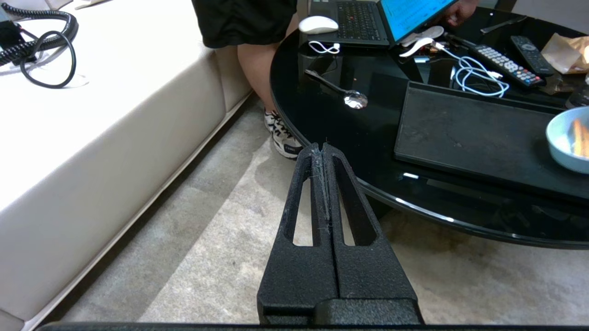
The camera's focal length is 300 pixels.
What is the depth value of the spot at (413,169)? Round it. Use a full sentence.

The camera is separated from the spot at (413,169) by 0.51 m.

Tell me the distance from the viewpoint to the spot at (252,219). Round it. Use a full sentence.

The photo places the spot at (252,219) at a depth of 1.00 m.

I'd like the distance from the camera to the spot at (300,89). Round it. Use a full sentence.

The estimated depth of the spot at (300,89) from the camera is 0.69 m.

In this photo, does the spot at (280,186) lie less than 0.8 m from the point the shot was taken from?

no

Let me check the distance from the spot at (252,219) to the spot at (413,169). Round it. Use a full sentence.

Measured in 3D, the distance from the spot at (252,219) to the spot at (413,169) is 0.62 m.

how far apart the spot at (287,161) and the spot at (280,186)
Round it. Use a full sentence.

The estimated distance from the spot at (280,186) to the spot at (287,161) is 0.13 m.

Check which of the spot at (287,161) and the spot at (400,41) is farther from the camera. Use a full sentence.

As for the spot at (287,161) and the spot at (400,41), the farther away is the spot at (287,161).

